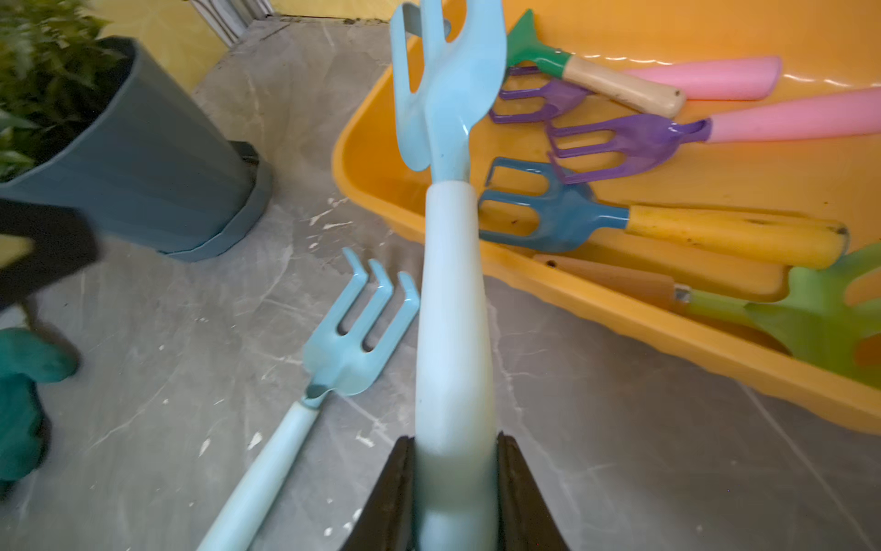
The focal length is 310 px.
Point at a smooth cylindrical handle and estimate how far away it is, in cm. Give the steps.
Pixel: (236, 523)
Opposite edges: (246, 472), (277, 492)
Size in pixels = √((277 - 246)² + (492 - 472)²) = 37 px
Actual size ≈ 2.3 cm
Depth = focal length × actual size / size in pixels = 310 × 2.3 / 37 = 19.3 cm
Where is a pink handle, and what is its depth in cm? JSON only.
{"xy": [726, 79], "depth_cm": 22.4}
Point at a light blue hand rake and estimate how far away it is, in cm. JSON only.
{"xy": [344, 368], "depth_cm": 21.9}
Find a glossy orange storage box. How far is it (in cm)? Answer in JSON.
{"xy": [647, 39], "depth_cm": 26.2}
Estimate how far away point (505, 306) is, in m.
0.212
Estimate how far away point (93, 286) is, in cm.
33.3
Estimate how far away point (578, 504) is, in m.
0.162
